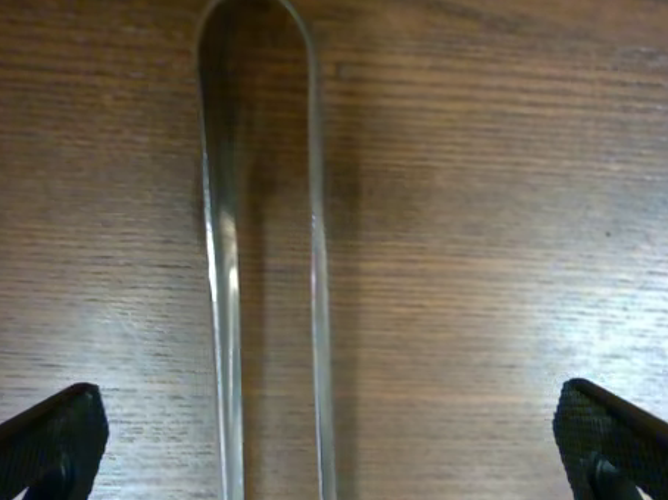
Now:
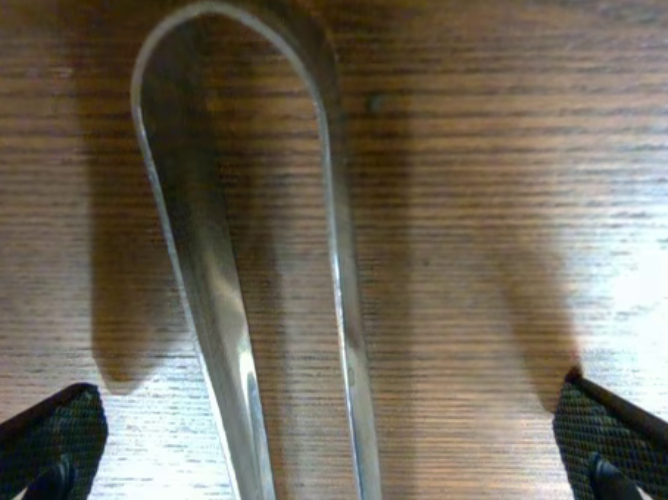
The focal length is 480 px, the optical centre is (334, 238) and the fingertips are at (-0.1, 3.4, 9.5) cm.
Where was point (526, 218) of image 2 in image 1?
[441, 161]
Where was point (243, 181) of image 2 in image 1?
[246, 121]
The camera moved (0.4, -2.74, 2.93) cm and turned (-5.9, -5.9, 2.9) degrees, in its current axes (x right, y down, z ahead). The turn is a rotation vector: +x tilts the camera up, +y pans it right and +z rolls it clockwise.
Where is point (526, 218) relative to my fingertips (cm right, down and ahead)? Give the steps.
Same point in image 1: (441, 161)
Lens distortion: small
Corrected for the turn = (441, 161) rotated by (5.9, 5.9, -2.9) degrees = (492, 99)
Parallax in y = 99 - 218 = -119 px
Pixels from centre = 99 - 238 = -139 px
Depth = (focal length * move down - pixels from centre * move ahead) / parallax = (480 * (-2.74) - (-139) * 2.93) / (-119) = (-1315.2 - (-407.27)) / (-119) = -907.93 / (-119) = 7.6 cm
Right of the camera = (x - centre x) * depth / focal length = (526 - 334) * 7.6 / 480 = 3.0 cm
Down from the camera = (y - centre y) * depth / focal length = (218 - 238) * 7.6 / 480 = -0.3 cm
From the fingertips = (right, down, depth) - fingertips = (3.0, -0.3, 7.6) - (-0.1, 3.4, 9.5) = (3.1, -3.7, -1.9) cm
If I closed now, would that point be between the fingertips? no
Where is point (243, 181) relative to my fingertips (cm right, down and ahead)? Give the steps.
Same point in image 1: (246, 121)
Lens distortion: small
Corrected for the turn = (246, 121) rotated by (5.9, 5.9, -2.9) degrees = (287, 73)
Parallax in y = 73 - 181 = -108 px
Pixels from centre = 73 - 238 = -165 px
Depth = (focal length * move down - pixels from centre * move ahead) / parallax = (480 * (-2.74) - (-165) * 2.93) / (-108) = (-1315.2 - (-483.45)) / (-108) = -831.75 / (-108) = 7.7 cm
Right of the camera = (x - centre x) * depth / focal length = (243 - 334) * 7.7 / 480 = -1.5 cm
Down from the camera = (y - centre y) * depth / focal length = (181 - 238) * 7.7 / 480 = -0.9 cm
From the fingertips = (right, down, depth) - fingertips = (-1.5, -0.9, 7.7) - (-0.1, 3.4, 9.5) = (-1.4, -4.3, -1.8) cm
If I closed now, would that point be between the fingertips? no
